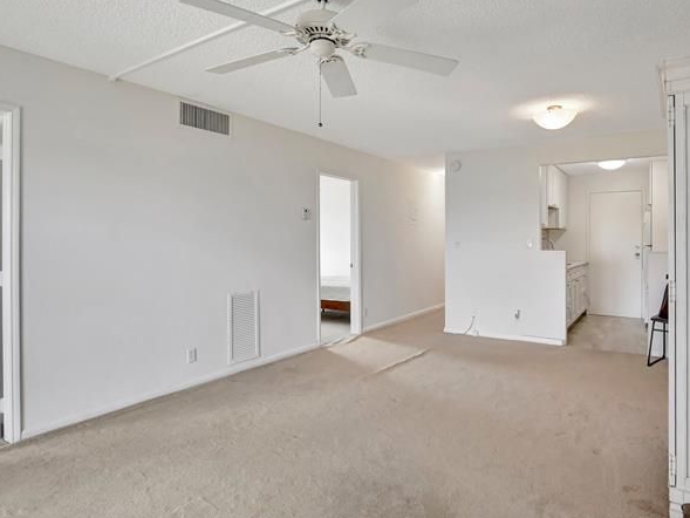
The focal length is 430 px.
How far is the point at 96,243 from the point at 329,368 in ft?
7.48

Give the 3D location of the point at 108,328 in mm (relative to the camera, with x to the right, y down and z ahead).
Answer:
(-1717, 507, 3279)

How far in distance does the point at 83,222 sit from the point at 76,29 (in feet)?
4.09

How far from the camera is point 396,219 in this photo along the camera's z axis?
644 cm

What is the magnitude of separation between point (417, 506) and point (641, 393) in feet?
8.03

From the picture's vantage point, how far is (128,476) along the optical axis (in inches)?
94.7

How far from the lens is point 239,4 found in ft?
7.22

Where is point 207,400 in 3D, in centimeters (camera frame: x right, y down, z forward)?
(-107, 112, 350)

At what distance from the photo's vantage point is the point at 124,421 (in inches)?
123

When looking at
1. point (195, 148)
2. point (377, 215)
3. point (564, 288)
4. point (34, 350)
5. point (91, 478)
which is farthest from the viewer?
point (377, 215)

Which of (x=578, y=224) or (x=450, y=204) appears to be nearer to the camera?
(x=450, y=204)

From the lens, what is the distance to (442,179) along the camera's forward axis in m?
7.84

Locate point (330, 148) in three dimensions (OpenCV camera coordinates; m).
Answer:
(-0.15, -1.35, 5.22)

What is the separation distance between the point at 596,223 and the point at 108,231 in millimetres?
6838

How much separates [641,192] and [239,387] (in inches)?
254

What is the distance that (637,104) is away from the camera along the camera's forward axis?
3.56 metres

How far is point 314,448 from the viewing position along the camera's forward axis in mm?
2645

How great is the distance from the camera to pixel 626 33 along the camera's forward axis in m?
2.32

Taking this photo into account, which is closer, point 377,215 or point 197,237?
point 197,237

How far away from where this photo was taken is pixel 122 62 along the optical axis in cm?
297

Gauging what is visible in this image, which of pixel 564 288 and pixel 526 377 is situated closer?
pixel 526 377

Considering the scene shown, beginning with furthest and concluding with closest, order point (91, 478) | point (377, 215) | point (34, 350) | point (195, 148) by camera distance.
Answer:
point (377, 215), point (195, 148), point (34, 350), point (91, 478)

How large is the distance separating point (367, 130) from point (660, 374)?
3.74 metres
